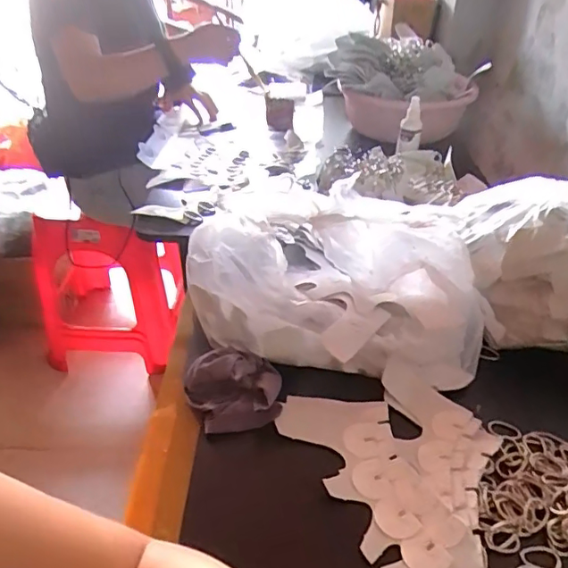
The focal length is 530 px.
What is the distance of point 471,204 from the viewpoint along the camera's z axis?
639 millimetres

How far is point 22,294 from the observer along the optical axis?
150.8 cm

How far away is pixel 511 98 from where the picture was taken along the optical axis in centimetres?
121.1

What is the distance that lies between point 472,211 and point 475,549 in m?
0.380

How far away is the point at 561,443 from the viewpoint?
481 mm

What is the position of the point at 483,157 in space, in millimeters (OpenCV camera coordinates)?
(540, -342, 1421)

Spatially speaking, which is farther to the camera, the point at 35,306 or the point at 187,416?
the point at 35,306

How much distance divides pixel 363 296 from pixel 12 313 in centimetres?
132.9

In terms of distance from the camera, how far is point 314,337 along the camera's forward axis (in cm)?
52.5

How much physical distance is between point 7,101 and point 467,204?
5.855 feet

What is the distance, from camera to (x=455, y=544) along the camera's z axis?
39.1cm

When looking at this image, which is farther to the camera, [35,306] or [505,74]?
[35,306]

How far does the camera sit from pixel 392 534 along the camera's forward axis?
409 mm

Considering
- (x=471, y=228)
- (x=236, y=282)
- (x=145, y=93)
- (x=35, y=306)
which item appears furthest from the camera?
(x=35, y=306)

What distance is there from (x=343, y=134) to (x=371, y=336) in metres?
0.765

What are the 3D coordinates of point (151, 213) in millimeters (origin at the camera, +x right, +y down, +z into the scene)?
(-211, -112, 836)

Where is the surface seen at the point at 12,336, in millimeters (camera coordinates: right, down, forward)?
(-811, 156, 1565)

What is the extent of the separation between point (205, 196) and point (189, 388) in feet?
1.514

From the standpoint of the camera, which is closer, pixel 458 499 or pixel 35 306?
pixel 458 499

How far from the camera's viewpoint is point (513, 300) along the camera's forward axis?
54.2 centimetres

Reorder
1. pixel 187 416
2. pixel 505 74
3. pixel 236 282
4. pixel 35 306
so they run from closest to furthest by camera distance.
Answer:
pixel 187 416
pixel 236 282
pixel 505 74
pixel 35 306

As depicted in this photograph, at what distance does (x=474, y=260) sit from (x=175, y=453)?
1.233ft

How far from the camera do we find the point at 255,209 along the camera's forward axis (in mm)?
635
